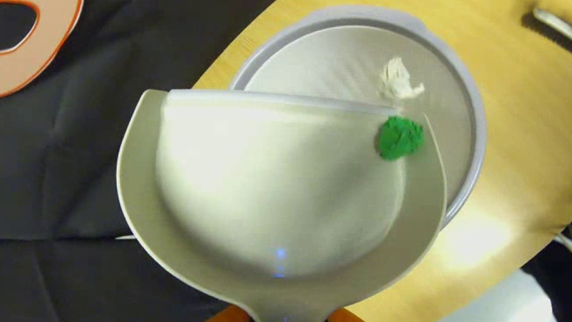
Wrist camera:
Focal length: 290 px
How much farther away does the spot at pixel x=496, y=145 sit than the spot at pixel x=194, y=95 in centimeters? Number only. 15.1
How much farther away does the spot at pixel x=59, y=206 sit than the spot at pixel x=353, y=214 in centimeters? Number only. 30.5
How much farther away does the spot at pixel x=91, y=128 sit than the spot at pixel x=380, y=285 in centimeters? Number only. 30.9
Please verify whether the lens is less than 40 cm from the spot at pixel x=289, y=118. Return a boolean. True
What is the distance between the spot at pixel x=289, y=118 and the spot at pixel x=91, y=128, measured point to point in centimeters? Number only. 44.2
